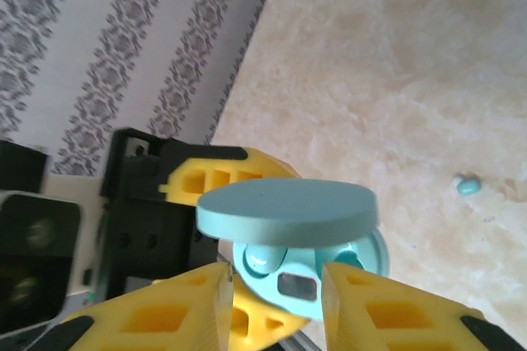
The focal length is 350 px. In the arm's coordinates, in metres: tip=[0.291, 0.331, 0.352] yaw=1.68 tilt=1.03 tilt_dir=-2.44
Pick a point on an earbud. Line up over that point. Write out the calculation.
Earbud: at (263, 259)
Going straight down, the gripper lands at: (519, 270)
Error right in the image ≈ -0.027 m
Error up in the image ≈ 0.006 m
Image right, in the arm's axes = (cos(yaw), sin(yaw)) = (cos(1.68), sin(1.68)) = (-0.109, 0.994)
Image up, in the arm's axes = (-sin(yaw), cos(yaw)) = (-0.994, -0.109)
Move = error right × image right + error up × image up = -0.027 × (-0.109, 0.994) + 0.006 × (-0.994, -0.109) = (-0.003, -0.027) m
Goal = tip + move = (0.291, 0.331) + (-0.003, -0.027) = (0.288, 0.304) m
Length of the move = √((-0.003)² + (-0.027)²) = 0.027 m
Lined up already (within 0.02 m)? 0.027 ≥ 0.02, so no
